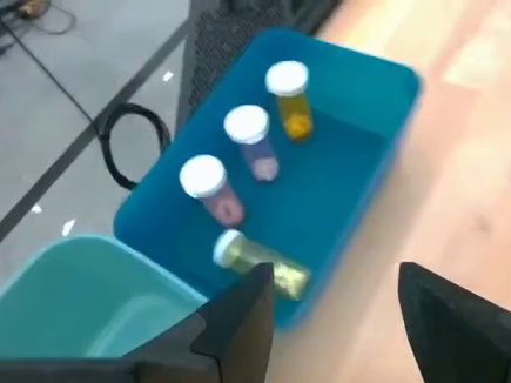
Sliding a ruler held flat across the picture from its top edge downward, which of the bottle near (202, 175) or the white cap near (289, 72) does the ruler reach first? -> the white cap
To hold on to the teal bin near (93, 300) for as long as possible while panning, which way should the camera go, left or right? -> left
